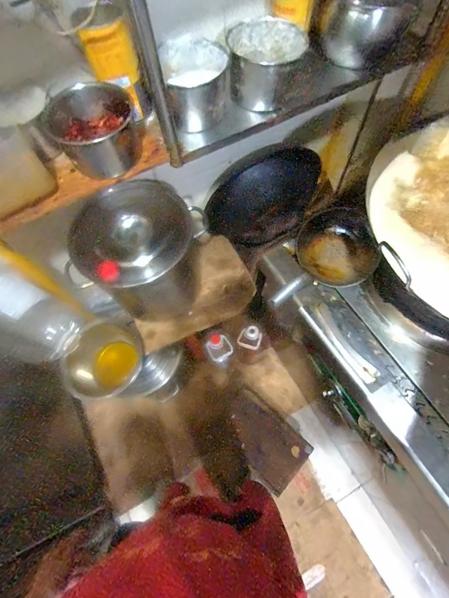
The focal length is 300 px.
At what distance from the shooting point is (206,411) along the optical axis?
135.5 cm

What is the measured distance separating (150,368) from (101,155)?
2.486 feet

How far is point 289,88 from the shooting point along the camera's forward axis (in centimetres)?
72.5

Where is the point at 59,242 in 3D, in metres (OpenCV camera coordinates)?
(-0.562, -0.192, 1.012)

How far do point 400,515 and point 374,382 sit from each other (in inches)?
32.94

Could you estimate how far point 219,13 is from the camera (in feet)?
2.292

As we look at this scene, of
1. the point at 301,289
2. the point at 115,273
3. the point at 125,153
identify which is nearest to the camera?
the point at 125,153

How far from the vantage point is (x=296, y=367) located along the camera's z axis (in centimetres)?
143.8

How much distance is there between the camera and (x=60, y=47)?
61.3 cm

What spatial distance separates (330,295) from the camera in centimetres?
79.4

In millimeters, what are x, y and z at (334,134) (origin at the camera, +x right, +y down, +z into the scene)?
(441, -660, 1191)

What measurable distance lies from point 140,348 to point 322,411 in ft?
2.804

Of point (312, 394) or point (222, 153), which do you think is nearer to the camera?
point (222, 153)

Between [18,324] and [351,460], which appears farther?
[351,460]

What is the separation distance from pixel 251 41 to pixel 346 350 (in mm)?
780

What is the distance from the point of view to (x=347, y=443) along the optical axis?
1268mm

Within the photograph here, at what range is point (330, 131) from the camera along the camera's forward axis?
46.59 inches

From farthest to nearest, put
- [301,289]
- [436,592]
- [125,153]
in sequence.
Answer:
[436,592] → [301,289] → [125,153]

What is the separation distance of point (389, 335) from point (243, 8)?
86.8 centimetres

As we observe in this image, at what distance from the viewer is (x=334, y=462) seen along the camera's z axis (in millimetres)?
1283

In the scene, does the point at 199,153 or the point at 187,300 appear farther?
the point at 187,300

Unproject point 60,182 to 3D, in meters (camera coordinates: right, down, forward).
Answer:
(-0.354, -0.252, 0.642)

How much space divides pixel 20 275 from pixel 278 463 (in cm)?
116.4
